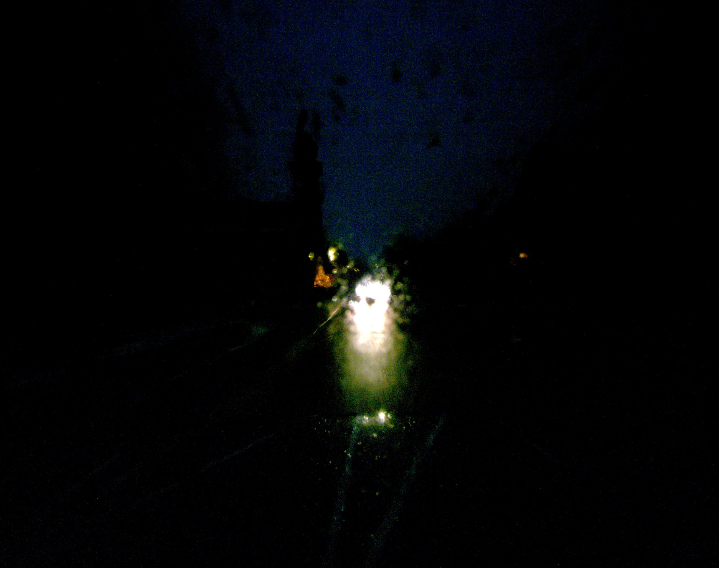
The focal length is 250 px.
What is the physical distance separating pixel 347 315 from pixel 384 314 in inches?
77.0

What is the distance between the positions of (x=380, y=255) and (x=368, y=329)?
58.6 metres

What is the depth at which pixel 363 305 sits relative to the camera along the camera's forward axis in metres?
18.0

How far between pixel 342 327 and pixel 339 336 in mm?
1613

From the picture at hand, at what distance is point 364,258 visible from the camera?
34.6 m

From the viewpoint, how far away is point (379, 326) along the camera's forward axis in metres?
9.68

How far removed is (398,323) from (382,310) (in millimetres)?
4772

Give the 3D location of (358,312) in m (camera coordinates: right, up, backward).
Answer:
(-0.14, -1.46, -14.59)

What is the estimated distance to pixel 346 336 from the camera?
26.6 feet

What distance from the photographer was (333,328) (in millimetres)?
9532

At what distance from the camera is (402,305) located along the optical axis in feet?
58.1

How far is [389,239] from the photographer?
216 feet

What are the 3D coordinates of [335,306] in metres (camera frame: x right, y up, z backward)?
(-1.74, -1.34, -17.34)

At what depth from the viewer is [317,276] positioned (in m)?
37.5

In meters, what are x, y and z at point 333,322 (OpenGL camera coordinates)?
(-1.21, -1.55, -10.95)

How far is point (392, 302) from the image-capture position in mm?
20366
